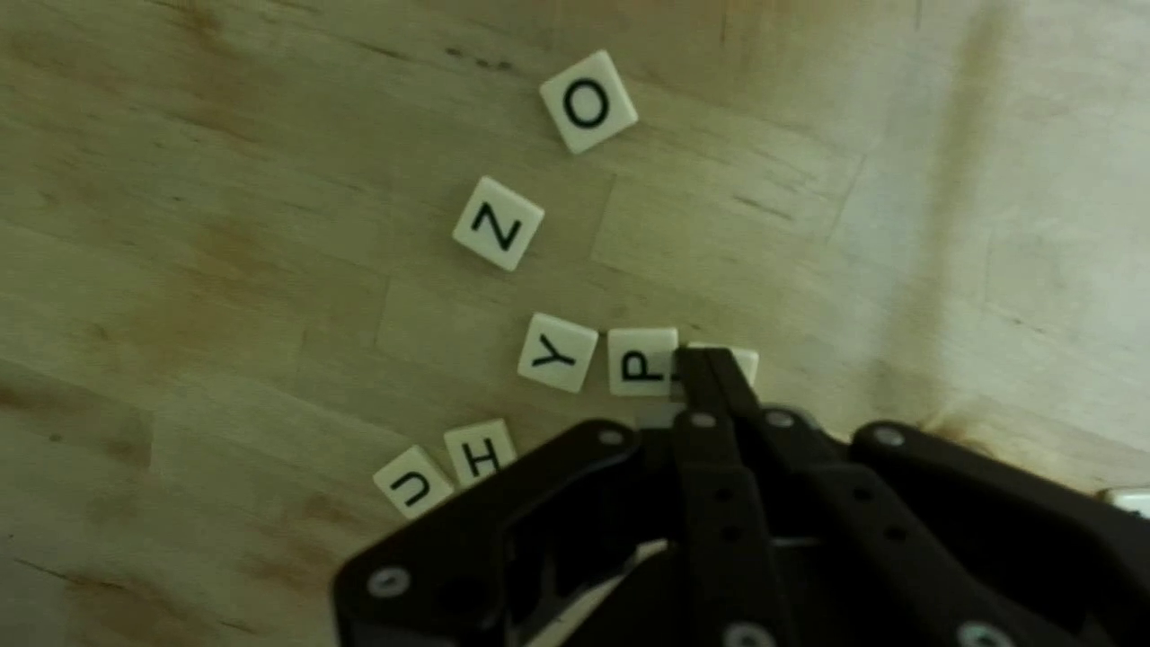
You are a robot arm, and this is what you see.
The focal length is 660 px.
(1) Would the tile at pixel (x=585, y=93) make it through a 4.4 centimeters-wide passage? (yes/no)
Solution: yes
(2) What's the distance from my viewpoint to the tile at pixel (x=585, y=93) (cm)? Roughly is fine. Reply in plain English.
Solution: The estimated depth of the tile at pixel (x=585, y=93) from the camera is 16 centimeters.
